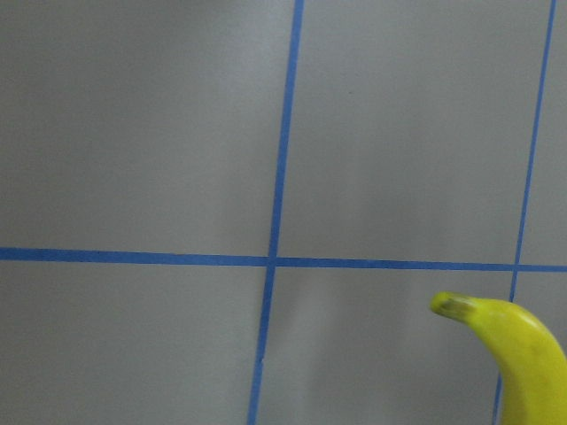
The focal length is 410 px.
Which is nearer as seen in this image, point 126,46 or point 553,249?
point 126,46

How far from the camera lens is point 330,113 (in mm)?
434

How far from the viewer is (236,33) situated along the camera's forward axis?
0.380 metres

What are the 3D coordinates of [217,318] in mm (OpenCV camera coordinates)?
(-64, 101, 397)

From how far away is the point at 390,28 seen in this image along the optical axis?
460mm

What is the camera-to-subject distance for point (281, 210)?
0.418 metres

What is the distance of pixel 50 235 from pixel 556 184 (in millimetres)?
680

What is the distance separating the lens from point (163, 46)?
35.2 centimetres

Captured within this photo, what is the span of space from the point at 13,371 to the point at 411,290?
16.47 inches

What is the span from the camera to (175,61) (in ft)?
1.175

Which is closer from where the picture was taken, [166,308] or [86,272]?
[86,272]

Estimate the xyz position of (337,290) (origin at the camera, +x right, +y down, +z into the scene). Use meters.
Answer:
(0.061, 0.086, 0.460)

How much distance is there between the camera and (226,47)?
1.238ft

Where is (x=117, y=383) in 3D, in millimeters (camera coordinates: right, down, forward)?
(-146, 149, 361)

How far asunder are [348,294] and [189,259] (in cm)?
19.0

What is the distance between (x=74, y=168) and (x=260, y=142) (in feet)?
0.539

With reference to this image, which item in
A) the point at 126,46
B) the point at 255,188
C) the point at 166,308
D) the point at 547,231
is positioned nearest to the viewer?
the point at 126,46

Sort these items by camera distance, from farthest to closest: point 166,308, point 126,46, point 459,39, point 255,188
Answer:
1. point 459,39
2. point 255,188
3. point 166,308
4. point 126,46

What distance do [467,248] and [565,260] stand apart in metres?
0.237

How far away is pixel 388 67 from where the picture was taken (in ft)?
1.522

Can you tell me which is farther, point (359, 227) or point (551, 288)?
point (551, 288)

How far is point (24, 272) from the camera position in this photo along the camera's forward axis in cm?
32.1

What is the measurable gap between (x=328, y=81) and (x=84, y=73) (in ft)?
0.759
